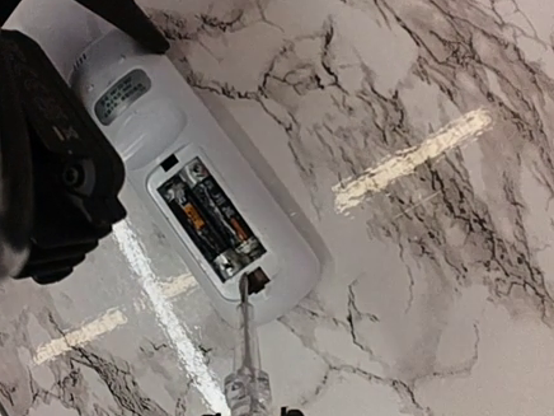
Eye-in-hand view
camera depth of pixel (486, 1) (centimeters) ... 17
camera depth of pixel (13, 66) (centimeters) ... 7
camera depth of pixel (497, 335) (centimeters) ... 18
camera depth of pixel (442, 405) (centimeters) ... 18
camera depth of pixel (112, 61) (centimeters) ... 17
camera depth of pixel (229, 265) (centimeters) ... 17
